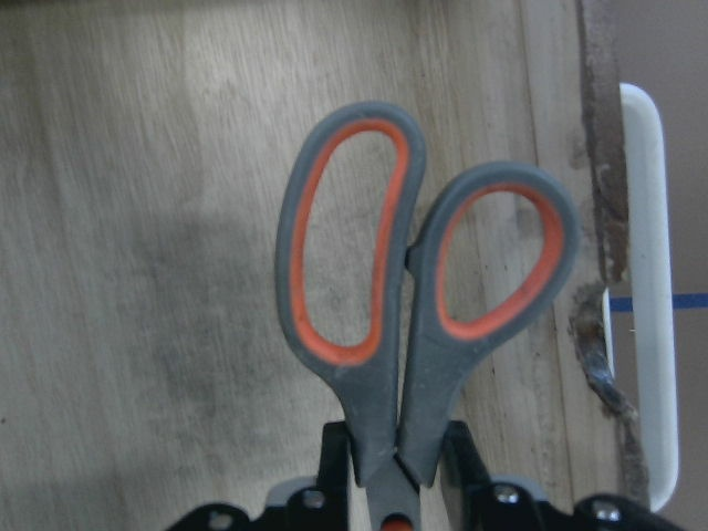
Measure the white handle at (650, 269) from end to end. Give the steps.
True size ≈ 15.8 cm
Endpoints: (640, 89), (663, 503)
Size in pixels = √((663 - 640)² + (503 - 89)²) = 415 px
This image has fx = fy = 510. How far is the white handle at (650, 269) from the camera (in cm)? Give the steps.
Distance = focal length · true size / size in pixels = 510 · 15.8 / 415 = 19.4 cm
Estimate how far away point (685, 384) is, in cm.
35.0
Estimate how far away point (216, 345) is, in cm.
20.0
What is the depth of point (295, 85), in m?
0.192
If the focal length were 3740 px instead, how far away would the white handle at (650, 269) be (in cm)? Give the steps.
Distance = focal length · true size / size in pixels = 3740 · 15.8 / 415 = 142.4 cm
